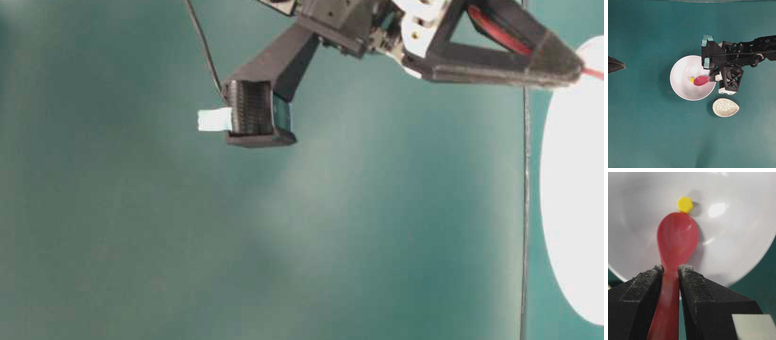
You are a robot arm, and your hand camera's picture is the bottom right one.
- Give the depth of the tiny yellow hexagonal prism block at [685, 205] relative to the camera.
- Approx. 21.0 cm
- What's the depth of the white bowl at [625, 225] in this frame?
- Approx. 21.2 cm
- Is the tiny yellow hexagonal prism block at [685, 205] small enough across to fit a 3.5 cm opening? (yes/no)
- Yes
